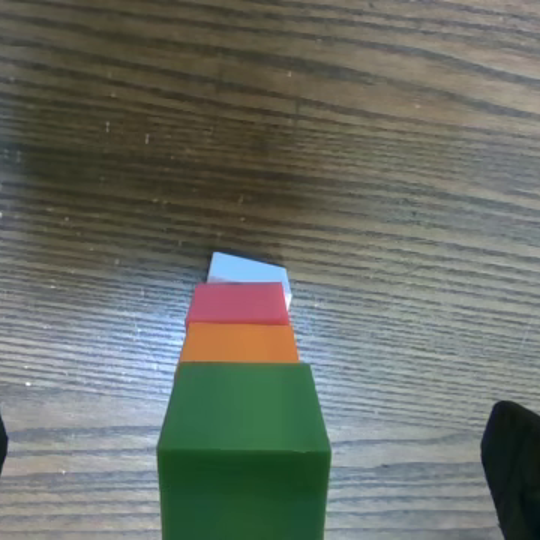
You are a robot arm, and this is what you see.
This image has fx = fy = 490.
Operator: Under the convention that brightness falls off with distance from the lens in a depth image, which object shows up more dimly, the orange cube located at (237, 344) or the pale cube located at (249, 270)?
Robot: the pale cube
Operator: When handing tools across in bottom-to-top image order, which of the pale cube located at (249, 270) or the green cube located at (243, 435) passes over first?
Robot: the green cube
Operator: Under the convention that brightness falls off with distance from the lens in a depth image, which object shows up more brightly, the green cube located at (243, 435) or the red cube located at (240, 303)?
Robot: the green cube
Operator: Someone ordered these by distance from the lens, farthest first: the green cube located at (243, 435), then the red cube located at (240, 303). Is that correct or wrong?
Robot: wrong
